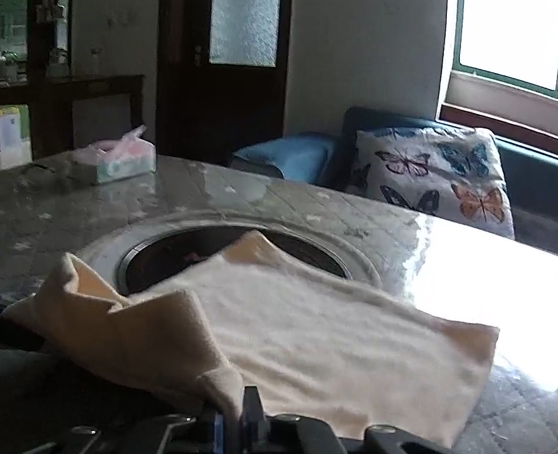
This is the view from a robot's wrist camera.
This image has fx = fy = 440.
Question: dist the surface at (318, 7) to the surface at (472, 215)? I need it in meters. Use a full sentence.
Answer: Measured in 3D, the distance from the surface at (318, 7) to the surface at (472, 215) is 1.25 meters.

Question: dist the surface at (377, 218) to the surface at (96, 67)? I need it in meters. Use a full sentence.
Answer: Measured in 3D, the distance from the surface at (377, 218) to the surface at (96, 67) is 2.61 meters.

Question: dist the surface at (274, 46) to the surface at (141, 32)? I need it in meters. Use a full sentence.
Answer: Measured in 3D, the distance from the surface at (274, 46) to the surface at (141, 32) is 0.81 meters.

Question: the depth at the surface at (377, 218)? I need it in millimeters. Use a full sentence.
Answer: The estimated depth of the surface at (377, 218) from the camera is 635 millimeters.

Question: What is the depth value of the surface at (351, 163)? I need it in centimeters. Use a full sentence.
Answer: The estimated depth of the surface at (351, 163) from the camera is 187 centimeters.

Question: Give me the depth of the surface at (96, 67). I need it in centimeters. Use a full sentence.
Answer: The surface at (96, 67) sits 261 centimeters from the camera.

